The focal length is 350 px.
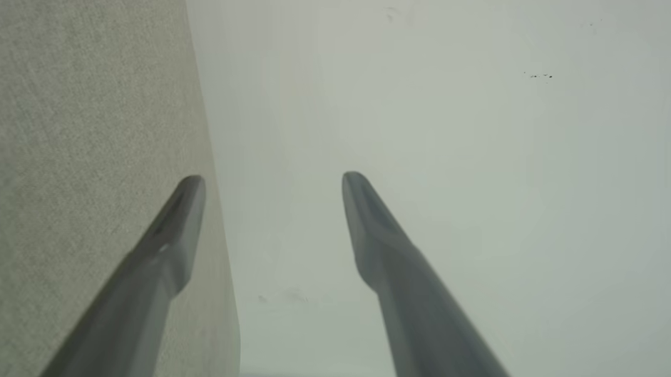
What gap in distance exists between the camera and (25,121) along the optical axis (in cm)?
12.6

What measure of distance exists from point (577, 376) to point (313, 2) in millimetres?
1208

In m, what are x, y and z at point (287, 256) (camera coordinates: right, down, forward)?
(-0.115, 0.161, 0.838)

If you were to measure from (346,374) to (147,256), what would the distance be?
1.25m

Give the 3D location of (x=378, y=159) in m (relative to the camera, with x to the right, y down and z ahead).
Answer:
(0.080, -0.057, 0.680)

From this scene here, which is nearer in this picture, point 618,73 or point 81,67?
point 81,67

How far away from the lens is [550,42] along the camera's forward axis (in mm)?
559

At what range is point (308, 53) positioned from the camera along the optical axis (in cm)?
55.0

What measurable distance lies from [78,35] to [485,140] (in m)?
0.65

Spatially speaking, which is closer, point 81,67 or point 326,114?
point 81,67

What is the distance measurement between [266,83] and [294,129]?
10.1 cm

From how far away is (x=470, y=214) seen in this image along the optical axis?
2.523ft

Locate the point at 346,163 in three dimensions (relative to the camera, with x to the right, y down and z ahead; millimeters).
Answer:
(19, -49, 681)

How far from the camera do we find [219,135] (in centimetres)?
63.1

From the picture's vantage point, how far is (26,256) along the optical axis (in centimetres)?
13.3

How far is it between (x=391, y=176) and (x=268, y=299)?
1.615 feet

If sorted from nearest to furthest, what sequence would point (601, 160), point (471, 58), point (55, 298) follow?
point (55, 298) < point (471, 58) < point (601, 160)

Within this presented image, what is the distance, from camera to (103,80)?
0.17 m

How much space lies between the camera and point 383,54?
1.828 feet

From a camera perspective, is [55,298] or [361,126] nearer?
[55,298]

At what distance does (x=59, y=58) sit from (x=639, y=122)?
2.736 feet

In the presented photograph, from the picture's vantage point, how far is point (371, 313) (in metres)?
0.98

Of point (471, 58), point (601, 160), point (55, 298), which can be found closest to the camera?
point (55, 298)
